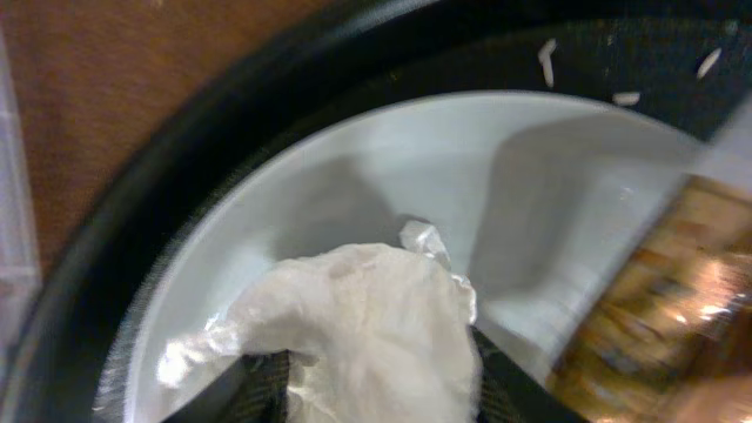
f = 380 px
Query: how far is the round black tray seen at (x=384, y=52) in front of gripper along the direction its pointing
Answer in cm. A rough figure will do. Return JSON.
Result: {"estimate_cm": 3}
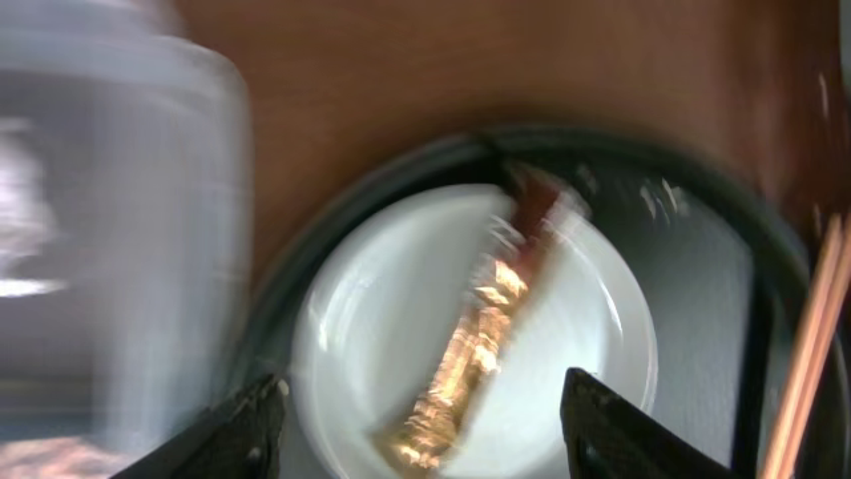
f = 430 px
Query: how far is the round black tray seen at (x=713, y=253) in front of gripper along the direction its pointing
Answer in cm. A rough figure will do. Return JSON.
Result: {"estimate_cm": 15}
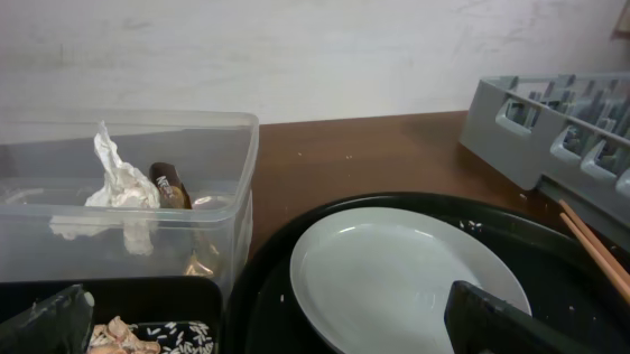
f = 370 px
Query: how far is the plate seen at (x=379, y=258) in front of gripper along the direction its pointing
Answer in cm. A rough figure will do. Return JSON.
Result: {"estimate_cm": 20}
